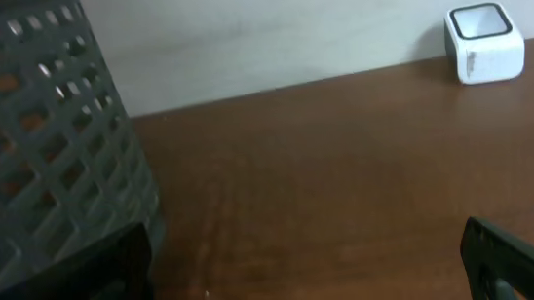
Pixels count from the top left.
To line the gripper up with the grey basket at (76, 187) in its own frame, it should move 16cm left and 7cm down.
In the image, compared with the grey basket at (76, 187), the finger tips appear lower.
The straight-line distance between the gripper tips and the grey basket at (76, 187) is 21cm.
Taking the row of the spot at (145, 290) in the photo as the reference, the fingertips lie above it.
